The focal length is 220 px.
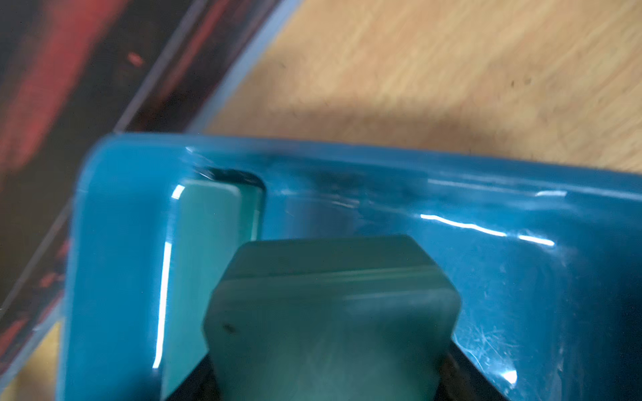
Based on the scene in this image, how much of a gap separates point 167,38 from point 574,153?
286 millimetres

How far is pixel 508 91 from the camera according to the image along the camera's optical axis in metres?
0.14

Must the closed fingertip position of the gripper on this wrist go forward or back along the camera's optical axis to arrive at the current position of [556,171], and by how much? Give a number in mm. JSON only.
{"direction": "back", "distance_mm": 21}

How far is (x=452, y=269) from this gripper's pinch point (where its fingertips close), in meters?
0.09

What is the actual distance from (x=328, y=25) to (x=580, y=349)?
0.25 m

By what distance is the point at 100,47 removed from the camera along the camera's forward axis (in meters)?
0.16

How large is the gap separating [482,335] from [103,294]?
0.904 feet

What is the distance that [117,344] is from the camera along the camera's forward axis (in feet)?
0.62

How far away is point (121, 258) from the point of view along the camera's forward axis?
0.602 ft

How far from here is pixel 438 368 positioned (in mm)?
69

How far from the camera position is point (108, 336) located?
0.603ft

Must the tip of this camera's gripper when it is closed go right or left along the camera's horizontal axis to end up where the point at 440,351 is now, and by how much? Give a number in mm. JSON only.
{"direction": "right", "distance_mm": 29}

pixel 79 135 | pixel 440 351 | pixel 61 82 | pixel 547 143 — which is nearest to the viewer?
pixel 440 351

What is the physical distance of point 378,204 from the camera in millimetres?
154

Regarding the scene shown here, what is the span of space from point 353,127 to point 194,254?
0.16 m

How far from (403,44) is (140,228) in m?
0.25

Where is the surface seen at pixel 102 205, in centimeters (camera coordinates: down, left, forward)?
(0.5, 16.6, 16.8)

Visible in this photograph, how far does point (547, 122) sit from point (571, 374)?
0.13 m

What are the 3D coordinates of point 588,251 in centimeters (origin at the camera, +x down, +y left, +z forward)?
(2.6, -14.0, 11.8)

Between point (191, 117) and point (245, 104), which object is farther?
point (191, 117)

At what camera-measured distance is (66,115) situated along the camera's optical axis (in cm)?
17.2

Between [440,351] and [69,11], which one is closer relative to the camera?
[440,351]

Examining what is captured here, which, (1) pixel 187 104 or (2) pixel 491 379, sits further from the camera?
(1) pixel 187 104

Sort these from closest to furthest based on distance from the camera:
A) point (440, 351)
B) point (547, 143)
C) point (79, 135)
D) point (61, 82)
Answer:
1. point (440, 351)
2. point (547, 143)
3. point (61, 82)
4. point (79, 135)

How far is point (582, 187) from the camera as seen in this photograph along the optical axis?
7.1cm

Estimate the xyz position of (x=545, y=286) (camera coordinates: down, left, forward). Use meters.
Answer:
(0.047, -0.126, 0.128)

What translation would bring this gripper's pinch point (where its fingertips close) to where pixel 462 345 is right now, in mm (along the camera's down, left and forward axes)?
(35, -82, 47)
